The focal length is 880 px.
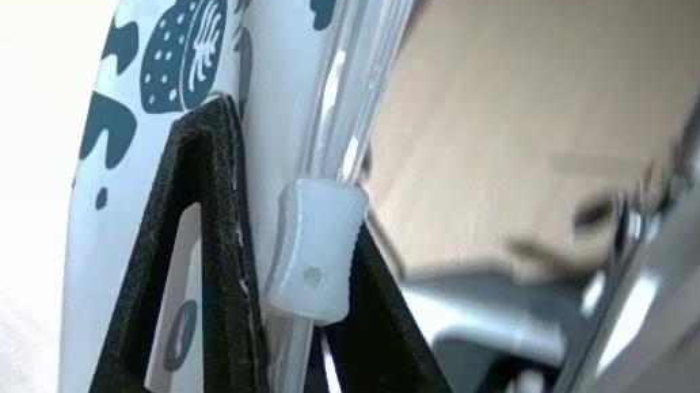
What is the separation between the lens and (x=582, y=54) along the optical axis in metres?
1.38

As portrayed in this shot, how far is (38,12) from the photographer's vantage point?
39.8 centimetres

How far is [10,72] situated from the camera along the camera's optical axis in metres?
0.38

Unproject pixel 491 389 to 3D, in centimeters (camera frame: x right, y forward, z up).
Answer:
(13.6, 94.6, -19.4)

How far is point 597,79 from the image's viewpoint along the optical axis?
4.464 ft

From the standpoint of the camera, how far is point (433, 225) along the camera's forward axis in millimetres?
1219

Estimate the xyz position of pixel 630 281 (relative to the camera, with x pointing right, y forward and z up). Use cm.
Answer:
(14.5, 51.3, -4.5)

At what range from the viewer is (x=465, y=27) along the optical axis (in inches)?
53.59

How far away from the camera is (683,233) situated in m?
0.47

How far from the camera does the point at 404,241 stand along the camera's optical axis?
1.21 metres

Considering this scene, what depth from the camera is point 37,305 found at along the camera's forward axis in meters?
0.34

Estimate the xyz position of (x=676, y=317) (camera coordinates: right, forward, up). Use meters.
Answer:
(0.114, 0.351, -0.043)
